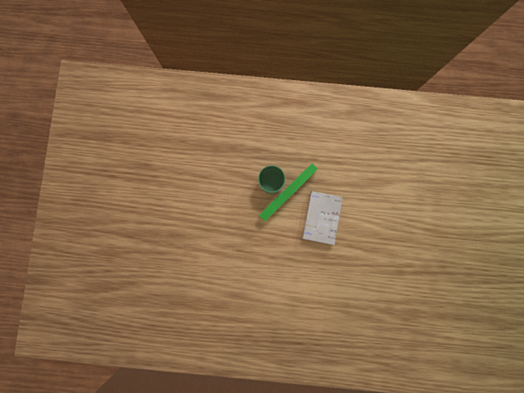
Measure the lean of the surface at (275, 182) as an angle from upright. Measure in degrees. 90
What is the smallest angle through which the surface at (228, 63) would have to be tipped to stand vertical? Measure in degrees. 0
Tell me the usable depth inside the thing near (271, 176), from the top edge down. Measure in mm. 38
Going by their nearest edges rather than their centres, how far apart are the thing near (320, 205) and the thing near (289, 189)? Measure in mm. 19
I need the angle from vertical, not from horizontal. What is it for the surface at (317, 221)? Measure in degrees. 90
